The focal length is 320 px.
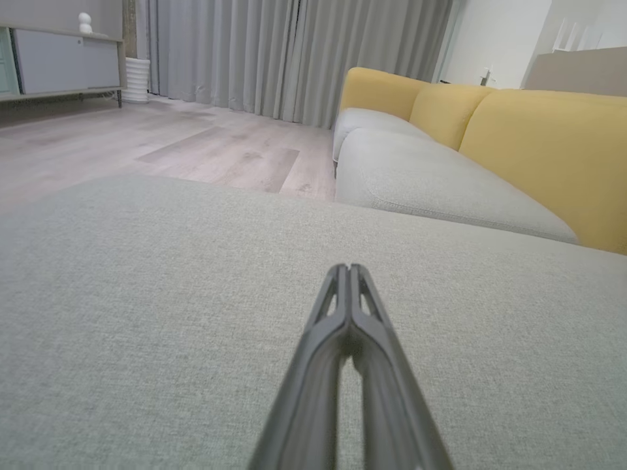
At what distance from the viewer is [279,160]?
2111 millimetres

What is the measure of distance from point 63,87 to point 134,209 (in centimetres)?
233.4

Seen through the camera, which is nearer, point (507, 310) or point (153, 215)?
point (507, 310)

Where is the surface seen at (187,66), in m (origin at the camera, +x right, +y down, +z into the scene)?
(-1.330, -1.800, 3.571)

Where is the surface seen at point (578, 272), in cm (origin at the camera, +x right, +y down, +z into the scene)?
(34.5, 4.8, 37.6)

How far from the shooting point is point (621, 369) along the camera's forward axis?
22.9cm

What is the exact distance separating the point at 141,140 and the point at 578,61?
2277mm

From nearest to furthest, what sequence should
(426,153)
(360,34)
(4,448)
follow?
(4,448)
(426,153)
(360,34)

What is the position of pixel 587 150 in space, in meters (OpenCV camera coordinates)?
(0.735, -0.231, 0.779)

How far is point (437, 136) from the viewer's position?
193.4 centimetres

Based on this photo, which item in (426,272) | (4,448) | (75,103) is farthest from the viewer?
(75,103)

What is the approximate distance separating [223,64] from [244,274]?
3854 mm

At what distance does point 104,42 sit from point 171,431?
2.97 meters

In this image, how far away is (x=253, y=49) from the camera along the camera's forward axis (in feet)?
11.32

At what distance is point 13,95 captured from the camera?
176.4 cm

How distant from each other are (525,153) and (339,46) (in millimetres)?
2884

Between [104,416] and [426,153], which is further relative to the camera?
[426,153]

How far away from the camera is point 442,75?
3.09 metres

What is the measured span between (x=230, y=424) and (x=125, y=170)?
1596 mm

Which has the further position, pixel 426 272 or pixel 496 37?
pixel 496 37

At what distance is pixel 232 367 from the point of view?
7.81 inches

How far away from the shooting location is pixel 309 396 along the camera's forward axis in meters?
0.06

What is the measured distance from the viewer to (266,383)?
0.19m
